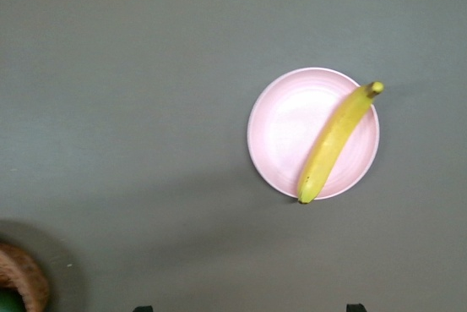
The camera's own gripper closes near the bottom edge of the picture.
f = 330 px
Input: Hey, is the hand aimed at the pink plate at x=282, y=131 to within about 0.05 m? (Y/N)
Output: N
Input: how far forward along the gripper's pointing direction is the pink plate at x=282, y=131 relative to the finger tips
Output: 36.4 cm
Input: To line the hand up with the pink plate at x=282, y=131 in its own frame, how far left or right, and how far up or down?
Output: right 3.0 cm / up 11.2 cm
